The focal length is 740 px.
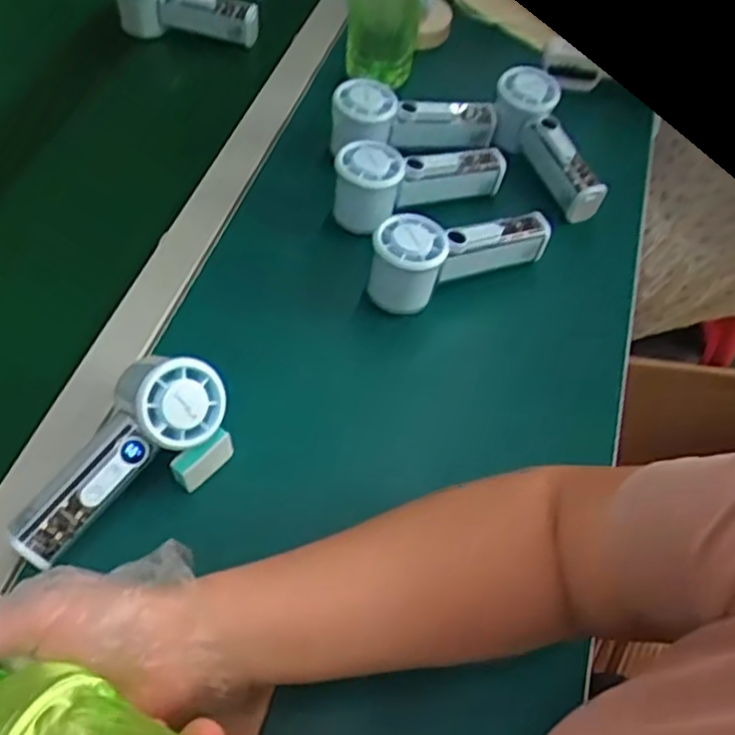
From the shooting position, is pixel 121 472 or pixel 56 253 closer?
pixel 121 472

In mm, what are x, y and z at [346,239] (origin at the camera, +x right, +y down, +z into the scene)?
(-18, -110, 631)

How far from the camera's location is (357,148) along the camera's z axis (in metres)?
0.60

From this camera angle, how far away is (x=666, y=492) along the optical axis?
0.34 m

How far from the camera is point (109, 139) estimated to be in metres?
1.02

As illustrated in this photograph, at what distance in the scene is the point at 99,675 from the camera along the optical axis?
336mm

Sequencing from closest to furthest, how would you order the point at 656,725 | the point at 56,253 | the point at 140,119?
the point at 656,725 → the point at 140,119 → the point at 56,253

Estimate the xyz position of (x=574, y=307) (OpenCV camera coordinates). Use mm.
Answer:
(179, -52, 637)

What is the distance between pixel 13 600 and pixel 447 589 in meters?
0.21

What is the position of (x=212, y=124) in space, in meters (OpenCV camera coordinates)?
(-0.211, -0.332, 1.004)

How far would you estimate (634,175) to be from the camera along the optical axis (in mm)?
674

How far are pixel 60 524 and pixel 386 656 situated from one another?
206 mm

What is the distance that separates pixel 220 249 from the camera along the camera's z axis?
0.74 m

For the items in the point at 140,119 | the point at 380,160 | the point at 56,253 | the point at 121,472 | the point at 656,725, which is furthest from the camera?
the point at 56,253

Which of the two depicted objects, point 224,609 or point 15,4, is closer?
point 224,609

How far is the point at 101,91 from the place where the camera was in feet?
3.08

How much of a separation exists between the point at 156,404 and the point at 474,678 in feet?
0.84

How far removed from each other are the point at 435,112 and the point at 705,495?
1.492 ft

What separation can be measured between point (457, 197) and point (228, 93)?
0.42 m

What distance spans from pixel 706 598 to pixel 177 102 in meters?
0.86

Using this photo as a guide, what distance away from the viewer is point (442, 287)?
0.59 meters

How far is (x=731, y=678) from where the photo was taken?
0.864 feet
